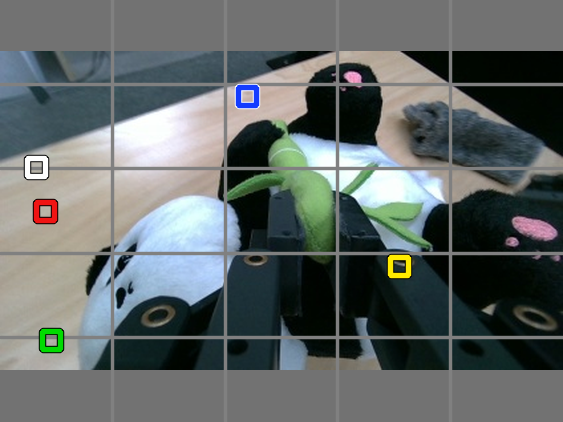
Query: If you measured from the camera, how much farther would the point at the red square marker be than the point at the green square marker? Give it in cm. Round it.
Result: 5 centimeters
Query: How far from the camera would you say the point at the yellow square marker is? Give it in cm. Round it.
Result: 7 centimeters
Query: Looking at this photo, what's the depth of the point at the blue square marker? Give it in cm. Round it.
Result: 40 centimeters
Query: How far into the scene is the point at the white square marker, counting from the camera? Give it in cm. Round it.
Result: 29 centimeters
